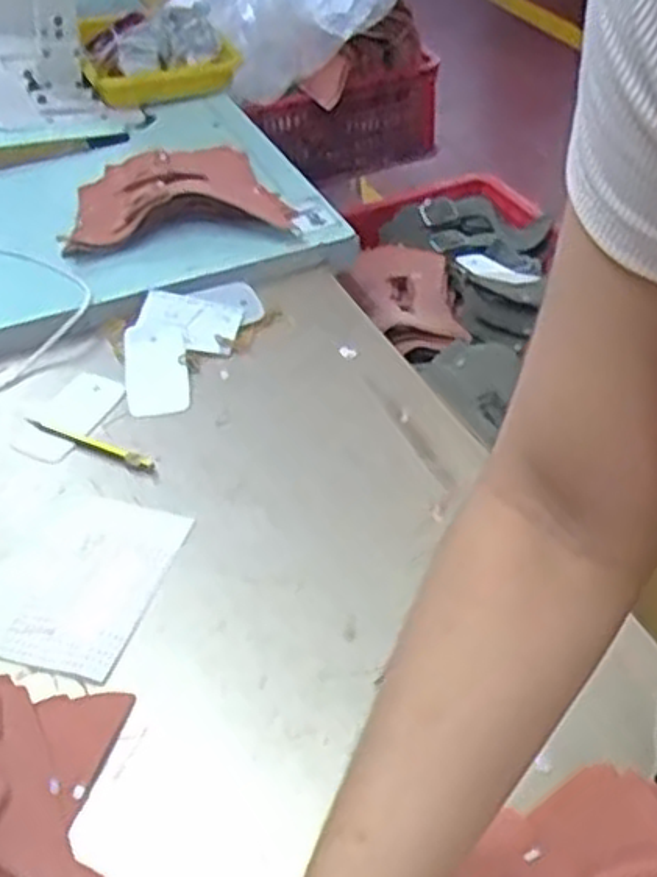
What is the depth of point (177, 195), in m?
1.009
